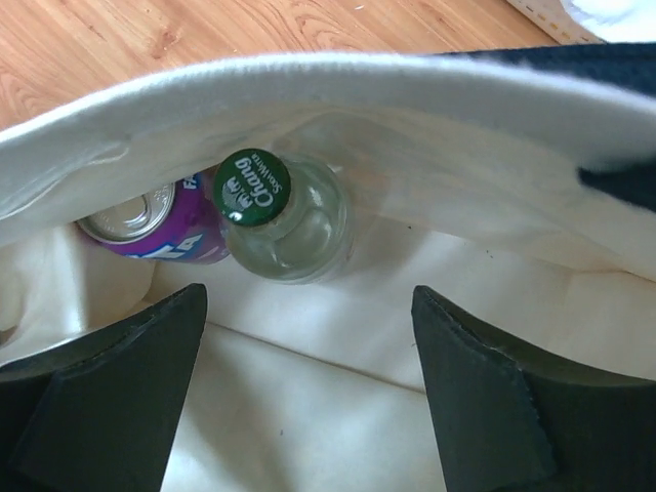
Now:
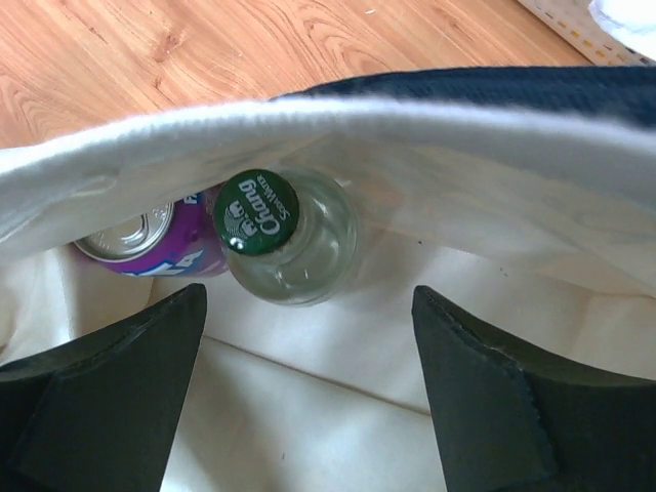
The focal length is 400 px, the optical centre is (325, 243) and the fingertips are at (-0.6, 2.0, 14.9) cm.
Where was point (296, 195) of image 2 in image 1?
[288, 172]
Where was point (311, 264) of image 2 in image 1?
[304, 244]
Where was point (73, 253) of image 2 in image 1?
[80, 235]
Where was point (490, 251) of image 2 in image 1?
[476, 234]
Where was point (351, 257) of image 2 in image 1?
[341, 236]
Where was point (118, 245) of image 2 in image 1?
[122, 228]
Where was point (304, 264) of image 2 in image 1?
[298, 243]
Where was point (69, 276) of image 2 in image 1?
[76, 257]
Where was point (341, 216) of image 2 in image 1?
[333, 199]
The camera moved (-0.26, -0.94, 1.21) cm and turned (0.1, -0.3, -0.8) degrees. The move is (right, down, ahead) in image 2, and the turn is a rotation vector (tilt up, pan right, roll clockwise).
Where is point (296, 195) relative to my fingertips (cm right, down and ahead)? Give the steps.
In image 1: (288, 172)
Lens distortion: small
Without the rotation = (288, 172) rotated by (-0.1, 0.3, 0.8) degrees = (291, 172)
Disparity in y = 172 - 195 = -23 px
Pixels from centre = 172 - 243 = -71 px
Depth = (focal length · move down - pixels from centre · move ahead) / disparity = (400 · (-0.94) - (-71) · 1.21) / (-23) = (-376 - (-85.91)) / (-23) = -290.09 / (-23) = 12.6 cm
Right of the camera = (x - centre x) · depth / focal length = (296 - 325) · 12.6 / 400 = -0.9 cm
Down from the camera = (y - centre y) · depth / focal length = (195 - 243) · 12.6 / 400 = -1.5 cm
From the fingertips = (right, down, depth) - fingertips = (-0.9, -1.5, 12.6) - (-0.6, 2.0, 14.9) = (-0.3, -3.5, -2.3) cm
If I closed now, would that point be between the fingertips? no
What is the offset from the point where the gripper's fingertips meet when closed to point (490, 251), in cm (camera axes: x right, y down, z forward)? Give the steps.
In image 1: (476, 234)
Lens distortion: small
Without the rotation = (476, 234) rotated by (-0.1, 0.3, 0.8) degrees = (478, 237)
Disparity in y = 237 - 251 = -14 px
Pixels from centre = 237 - 243 = -6 px
Depth = (focal length · move down - pixels from centre · move ahead) / disparity = (400 · (-0.94) - (-6) · 1.21) / (-14) = (-376 - (-7.26)) / (-14) = -368.74 / (-14) = 26.3 cm
Right of the camera = (x - centre x) · depth / focal length = (490 - 325) · 26.3 / 400 = 10.8 cm
Down from the camera = (y - centre y) · depth / focal length = (251 - 243) · 26.3 / 400 = 0.5 cm
From the fingertips = (right, down, depth) - fingertips = (10.8, 0.5, 26.3) - (-0.6, 2.0, 14.9) = (11.4, -1.5, 11.4) cm
If I closed now, would that point be between the fingertips? no
